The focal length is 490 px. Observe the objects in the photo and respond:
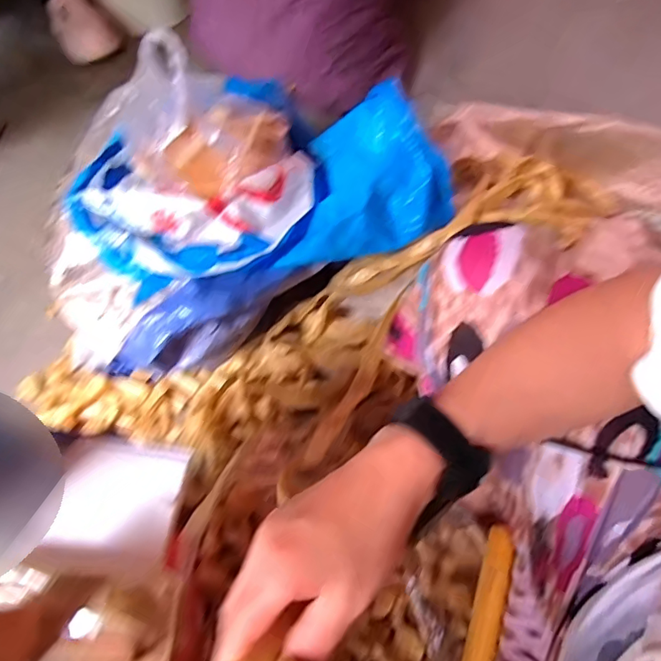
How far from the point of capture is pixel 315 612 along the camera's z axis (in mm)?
247

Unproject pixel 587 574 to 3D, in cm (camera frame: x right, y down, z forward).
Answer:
(19.1, 18.1, 36.8)

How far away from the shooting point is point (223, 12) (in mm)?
1101

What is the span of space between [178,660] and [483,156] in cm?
79.0

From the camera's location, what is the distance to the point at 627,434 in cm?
35.9

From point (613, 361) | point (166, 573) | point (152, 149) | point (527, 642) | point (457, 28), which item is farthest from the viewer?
point (457, 28)

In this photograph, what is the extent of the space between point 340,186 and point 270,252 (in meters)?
0.146

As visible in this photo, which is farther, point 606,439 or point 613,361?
point 606,439

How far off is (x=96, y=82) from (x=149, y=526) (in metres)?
1.117

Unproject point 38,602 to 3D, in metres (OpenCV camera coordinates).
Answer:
(-0.179, 0.166, 0.301)

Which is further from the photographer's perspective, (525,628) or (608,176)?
(608,176)

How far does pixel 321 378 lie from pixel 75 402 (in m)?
0.388

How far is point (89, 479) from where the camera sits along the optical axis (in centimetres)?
36.1

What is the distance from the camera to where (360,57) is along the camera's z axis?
1.022 meters

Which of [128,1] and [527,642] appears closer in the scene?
[527,642]

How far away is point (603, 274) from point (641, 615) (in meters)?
0.420

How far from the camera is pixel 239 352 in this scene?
75.3 cm

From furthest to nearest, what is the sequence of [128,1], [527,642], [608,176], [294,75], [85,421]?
1. [128,1]
2. [294,75]
3. [608,176]
4. [85,421]
5. [527,642]

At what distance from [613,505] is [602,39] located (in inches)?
63.07

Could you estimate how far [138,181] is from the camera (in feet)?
2.145

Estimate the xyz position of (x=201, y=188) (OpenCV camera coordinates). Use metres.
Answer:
(-0.169, -0.187, 0.646)

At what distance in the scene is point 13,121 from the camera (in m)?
1.078

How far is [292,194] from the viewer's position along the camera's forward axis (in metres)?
0.657
